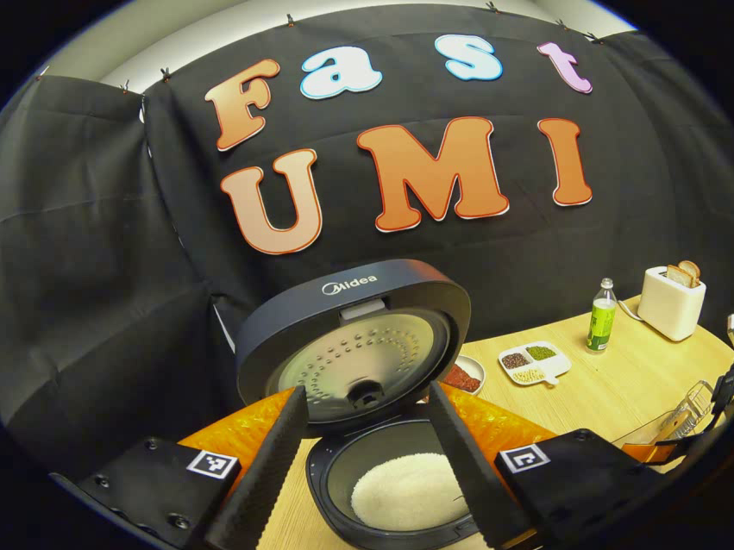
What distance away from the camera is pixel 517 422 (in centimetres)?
9.0

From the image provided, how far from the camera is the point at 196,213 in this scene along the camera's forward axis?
820 millimetres

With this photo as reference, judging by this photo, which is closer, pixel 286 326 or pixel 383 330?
pixel 286 326

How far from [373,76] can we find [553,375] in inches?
38.98

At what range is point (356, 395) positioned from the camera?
0.28 metres

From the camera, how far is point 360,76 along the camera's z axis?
0.61 m

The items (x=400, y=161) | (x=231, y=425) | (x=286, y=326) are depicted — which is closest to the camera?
(x=231, y=425)

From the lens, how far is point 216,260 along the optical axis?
0.88m

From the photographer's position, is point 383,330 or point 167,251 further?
point 167,251

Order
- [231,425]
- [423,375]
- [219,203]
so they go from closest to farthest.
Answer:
[231,425] < [423,375] < [219,203]

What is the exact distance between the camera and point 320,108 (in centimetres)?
65.4

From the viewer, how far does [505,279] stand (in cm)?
72.8

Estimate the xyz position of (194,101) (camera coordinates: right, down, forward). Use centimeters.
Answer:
(-64.1, -74.0, 68.1)

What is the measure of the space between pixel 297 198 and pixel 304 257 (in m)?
0.20

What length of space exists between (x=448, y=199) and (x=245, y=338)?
64.8 centimetres

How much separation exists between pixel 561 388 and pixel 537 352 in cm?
15.0

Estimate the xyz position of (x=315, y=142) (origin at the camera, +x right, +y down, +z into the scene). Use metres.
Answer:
(-0.144, -0.426, 0.689)

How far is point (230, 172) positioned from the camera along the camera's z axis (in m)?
0.76

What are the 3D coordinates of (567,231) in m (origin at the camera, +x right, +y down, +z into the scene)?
(0.598, -0.144, 0.657)

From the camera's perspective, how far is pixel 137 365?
493mm

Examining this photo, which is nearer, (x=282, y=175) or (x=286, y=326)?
(x=286, y=326)

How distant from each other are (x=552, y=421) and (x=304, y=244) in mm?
795

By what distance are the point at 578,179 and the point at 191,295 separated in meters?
1.33
